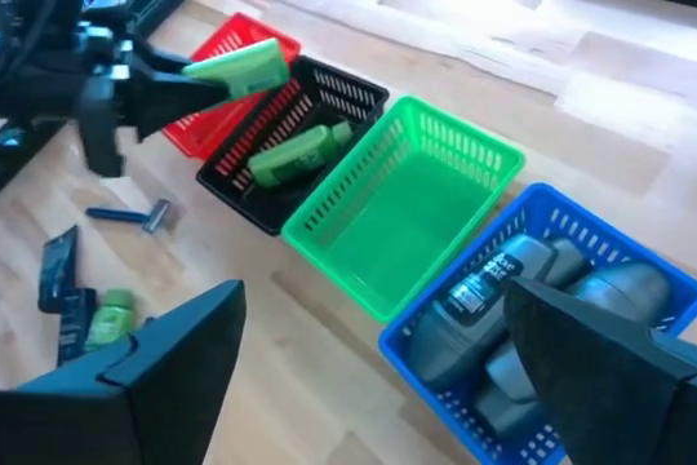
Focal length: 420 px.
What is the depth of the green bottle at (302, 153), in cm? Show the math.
Actual span ≈ 3.3 cm
Endpoints: (295, 137), (311, 171)
Span in the image = √((311 − 295)² + (171 − 137)²) = 38 px
Depth = focal length × actual span / span in the image = 420 × 3.3 / 38 = 36.5 cm
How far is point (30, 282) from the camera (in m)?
0.455
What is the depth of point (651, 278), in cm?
23.0
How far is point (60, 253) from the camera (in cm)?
44.4
